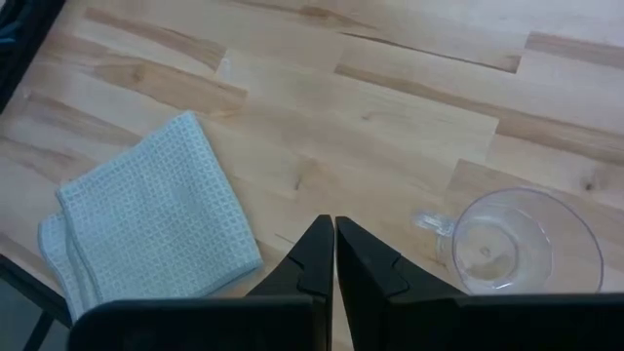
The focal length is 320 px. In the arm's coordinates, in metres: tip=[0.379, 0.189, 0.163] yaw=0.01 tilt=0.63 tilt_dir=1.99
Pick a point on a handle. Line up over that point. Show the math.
Handle: at (430, 219)
Going straight down, the gripper lands at: (378, 236)
Error right in the image ~ 0.043 m
Error up in the image ~ 0.014 m
Image right, in the arm's axes = (cos(yaw), sin(yaw)) = (cos(0.01), sin(0.01)) = (1.000, 0.010)
Image up, in the arm's axes = (-sin(yaw), cos(yaw)) = (-0.010, 1.000)
Move = error right * image right + error up * image up = 0.043 * (1.000, 0.010) + 0.014 * (-0.010, 1.000) = (0.043, 0.014) m
Target = tip + move = (0.379, 0.189) + (0.043, 0.014) = (0.422, 0.203) m
Length of the move = sqrt(0.043**2 + 0.014**2) = 0.045 m
Already lined up (within 0.02 m)? 0.045 >= 0.02, so no
